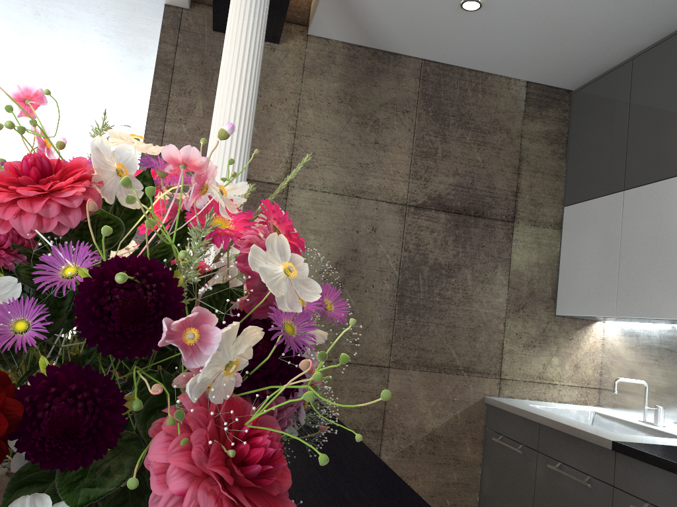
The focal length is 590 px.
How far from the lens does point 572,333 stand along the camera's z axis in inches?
151

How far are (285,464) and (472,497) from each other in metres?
3.54

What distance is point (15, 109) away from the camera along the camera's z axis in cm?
600

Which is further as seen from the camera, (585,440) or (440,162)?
(440,162)

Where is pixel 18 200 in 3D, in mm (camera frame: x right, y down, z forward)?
(-241, -40, 443)

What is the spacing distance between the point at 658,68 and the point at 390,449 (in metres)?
2.63

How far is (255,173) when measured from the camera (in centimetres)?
349

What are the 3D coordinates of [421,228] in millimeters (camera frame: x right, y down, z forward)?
(520, -155, 3677)

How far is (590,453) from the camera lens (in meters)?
2.66

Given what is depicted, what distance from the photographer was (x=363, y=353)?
3535 mm

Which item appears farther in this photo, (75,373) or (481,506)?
(481,506)

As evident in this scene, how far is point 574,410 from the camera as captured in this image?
356 centimetres

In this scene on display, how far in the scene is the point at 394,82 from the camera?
3.72m

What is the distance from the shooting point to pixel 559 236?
3.87 meters

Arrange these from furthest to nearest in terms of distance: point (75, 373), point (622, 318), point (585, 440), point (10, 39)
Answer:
point (10, 39) → point (622, 318) → point (585, 440) → point (75, 373)

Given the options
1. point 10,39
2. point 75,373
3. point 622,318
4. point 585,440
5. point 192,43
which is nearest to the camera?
point 75,373

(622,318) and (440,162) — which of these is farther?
(440,162)

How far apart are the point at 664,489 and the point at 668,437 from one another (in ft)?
2.96

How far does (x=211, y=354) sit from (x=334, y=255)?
3156mm

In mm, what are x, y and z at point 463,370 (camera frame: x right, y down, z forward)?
(782, 728, 3658)

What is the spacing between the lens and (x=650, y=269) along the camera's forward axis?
3.03m

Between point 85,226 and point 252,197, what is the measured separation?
3.02 meters

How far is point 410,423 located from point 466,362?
516 mm
